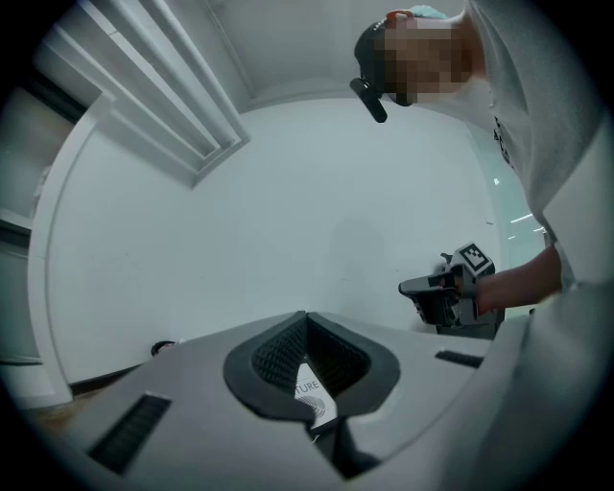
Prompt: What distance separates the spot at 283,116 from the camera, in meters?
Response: Around 1.032 m.

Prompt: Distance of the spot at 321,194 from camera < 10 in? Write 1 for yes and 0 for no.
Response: 0

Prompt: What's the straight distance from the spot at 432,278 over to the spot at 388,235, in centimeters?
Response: Roughly 53.5 cm in a straight line.

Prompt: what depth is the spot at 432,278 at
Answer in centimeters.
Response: I'd estimate 22.8 cm.

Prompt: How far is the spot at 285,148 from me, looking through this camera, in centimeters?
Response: Estimated at 94.2 cm.

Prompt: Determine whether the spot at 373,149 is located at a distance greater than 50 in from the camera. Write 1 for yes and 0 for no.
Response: 0

